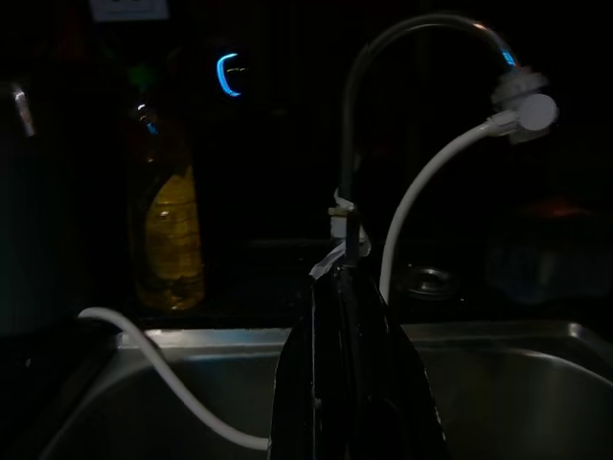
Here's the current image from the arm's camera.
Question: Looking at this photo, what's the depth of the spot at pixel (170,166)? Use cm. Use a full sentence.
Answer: The estimated depth of the spot at pixel (170,166) from the camera is 40.6 centimeters.

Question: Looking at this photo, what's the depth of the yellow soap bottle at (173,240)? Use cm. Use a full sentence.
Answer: The estimated depth of the yellow soap bottle at (173,240) from the camera is 43.1 centimeters.

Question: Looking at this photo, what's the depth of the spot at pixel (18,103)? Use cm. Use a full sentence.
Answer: The estimated depth of the spot at pixel (18,103) from the camera is 26.3 centimeters.

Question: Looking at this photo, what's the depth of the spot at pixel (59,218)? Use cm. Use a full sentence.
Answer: The estimated depth of the spot at pixel (59,218) from the camera is 38.4 centimeters.

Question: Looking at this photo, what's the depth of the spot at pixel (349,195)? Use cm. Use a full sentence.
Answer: The estimated depth of the spot at pixel (349,195) from the camera is 42.5 centimeters.

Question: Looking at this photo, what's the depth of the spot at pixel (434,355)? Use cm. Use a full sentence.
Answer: The estimated depth of the spot at pixel (434,355) from the camera is 41.8 centimeters.

